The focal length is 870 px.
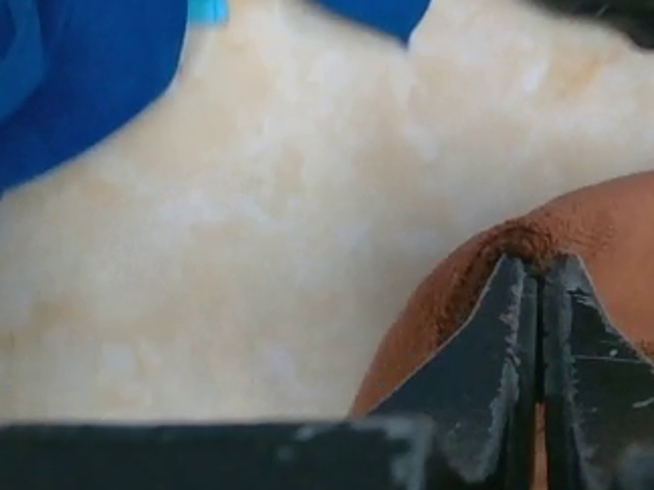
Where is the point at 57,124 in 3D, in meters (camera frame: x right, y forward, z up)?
(-0.108, 0.393, 0.051)

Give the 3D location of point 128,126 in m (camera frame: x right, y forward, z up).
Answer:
(-0.087, 0.423, 0.055)

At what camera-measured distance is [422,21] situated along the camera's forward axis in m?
0.477

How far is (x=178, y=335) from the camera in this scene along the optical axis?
1.333 ft

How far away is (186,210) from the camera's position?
421 millimetres

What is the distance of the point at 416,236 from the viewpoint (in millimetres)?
444

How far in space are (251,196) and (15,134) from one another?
10.1cm

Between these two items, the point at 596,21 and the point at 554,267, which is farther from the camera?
the point at 596,21

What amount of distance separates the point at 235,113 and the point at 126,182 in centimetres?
5.9

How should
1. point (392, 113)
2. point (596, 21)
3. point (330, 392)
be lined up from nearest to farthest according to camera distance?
point (330, 392)
point (392, 113)
point (596, 21)

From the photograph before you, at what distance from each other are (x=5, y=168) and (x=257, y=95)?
11.6cm

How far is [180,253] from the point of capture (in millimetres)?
415

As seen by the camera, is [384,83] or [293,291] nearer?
[293,291]

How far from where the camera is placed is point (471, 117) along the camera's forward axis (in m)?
0.471

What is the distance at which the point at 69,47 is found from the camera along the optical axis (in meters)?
0.385

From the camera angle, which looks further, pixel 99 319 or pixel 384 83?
pixel 384 83

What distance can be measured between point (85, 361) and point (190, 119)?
4.59 inches

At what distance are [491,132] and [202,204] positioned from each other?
0.516ft

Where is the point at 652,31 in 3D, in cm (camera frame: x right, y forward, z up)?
(19.9, 50.5, 13.2)

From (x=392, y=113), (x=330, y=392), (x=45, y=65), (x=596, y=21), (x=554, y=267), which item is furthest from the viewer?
(x=596, y=21)

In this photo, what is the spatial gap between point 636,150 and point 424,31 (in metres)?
0.145

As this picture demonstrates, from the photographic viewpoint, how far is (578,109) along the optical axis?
49.1cm

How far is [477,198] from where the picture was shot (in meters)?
0.460
